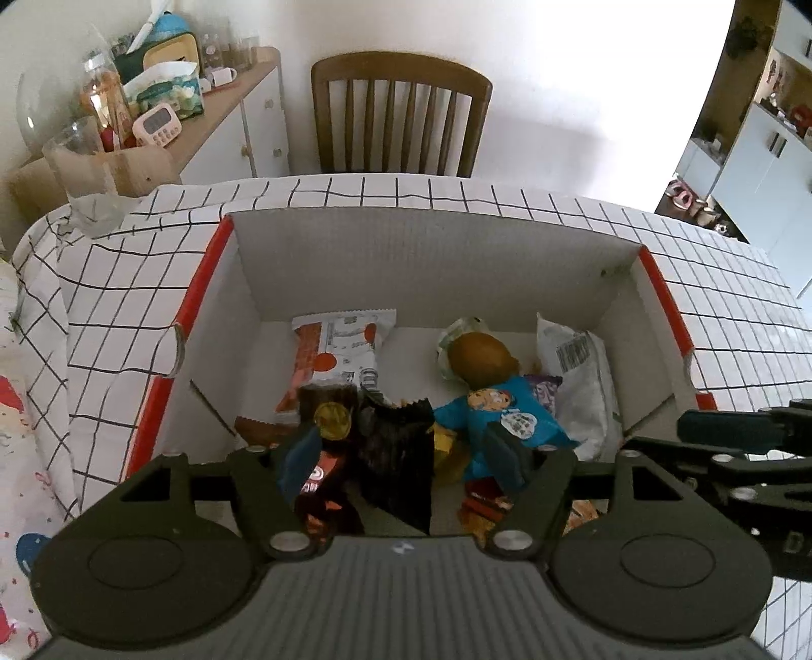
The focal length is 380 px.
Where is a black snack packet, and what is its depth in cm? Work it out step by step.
Position in the image: (401, 457)
Endpoints: (357, 460), (433, 464)
Apparent size = √((433 - 357)² + (464 - 460)²) = 76 px
True size ≈ 3.7 cm
Depth = focal length × true size / apparent size = 380 × 3.7 / 76 = 18.5 cm
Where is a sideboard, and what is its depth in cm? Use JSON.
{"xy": [229, 117], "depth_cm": 52.6}
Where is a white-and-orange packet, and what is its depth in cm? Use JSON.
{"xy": [340, 351], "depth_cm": 23.3}
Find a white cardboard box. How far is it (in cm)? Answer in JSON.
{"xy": [203, 285], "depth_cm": 17.8}
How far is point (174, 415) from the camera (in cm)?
14.9
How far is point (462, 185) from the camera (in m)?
0.414
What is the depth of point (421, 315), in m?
0.277
